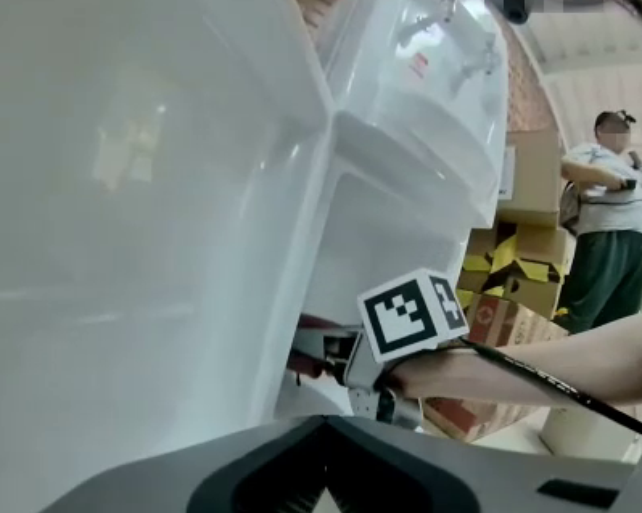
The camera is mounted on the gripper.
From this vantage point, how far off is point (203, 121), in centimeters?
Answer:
12.6
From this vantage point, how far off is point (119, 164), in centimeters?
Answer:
10.1
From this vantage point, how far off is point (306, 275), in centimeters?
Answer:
21.6
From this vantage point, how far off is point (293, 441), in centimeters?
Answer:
7.1
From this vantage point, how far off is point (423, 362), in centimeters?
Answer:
20.2
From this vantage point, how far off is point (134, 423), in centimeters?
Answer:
12.1
